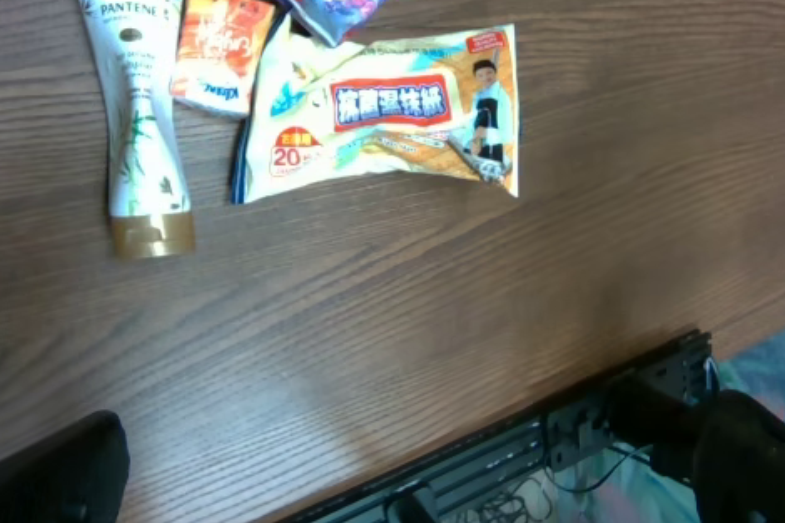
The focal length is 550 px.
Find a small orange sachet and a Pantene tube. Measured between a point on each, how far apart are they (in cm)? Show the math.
Small orange sachet: at (219, 45), depth ≈ 34.4 cm
Pantene tube: at (141, 114), depth ≈ 30.8 cm
Offset in the image plane ≈ 6.2 cm
Depth offset = 34.4 - 30.8 = 3.6 cm
Total distance = √(offset in the image plane² + depth offset²) = √(6.2² + 3.6²) = 7.2 cm
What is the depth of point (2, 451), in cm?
35.3
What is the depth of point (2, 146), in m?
0.33
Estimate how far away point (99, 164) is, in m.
0.35
